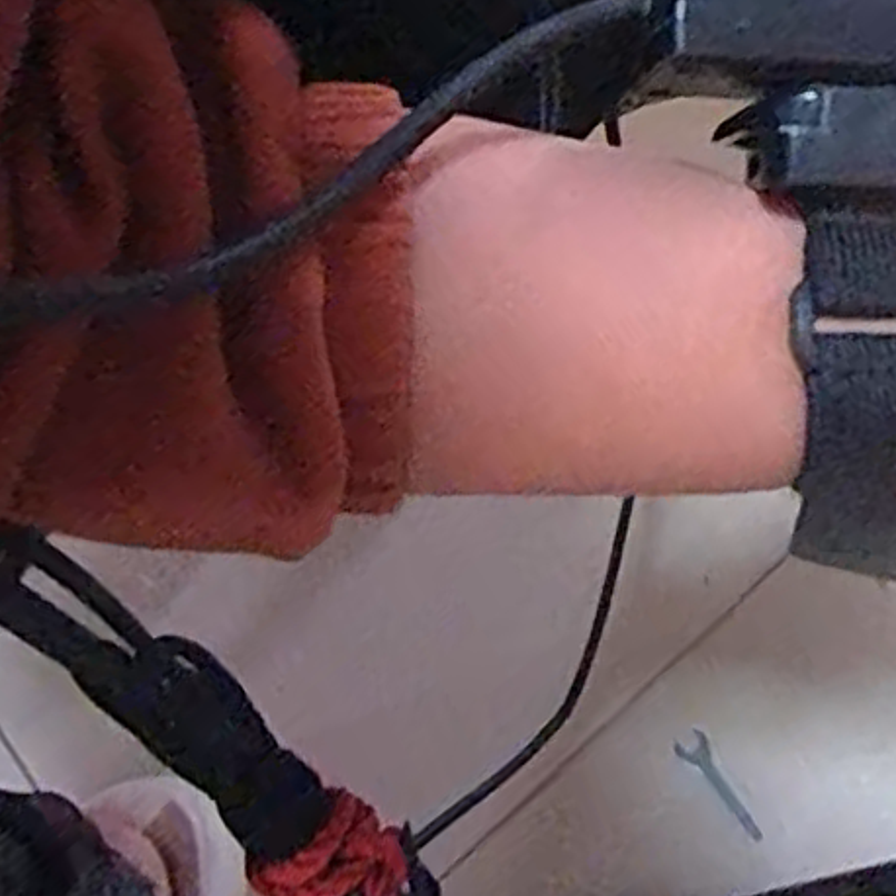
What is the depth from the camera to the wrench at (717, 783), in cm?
50.5
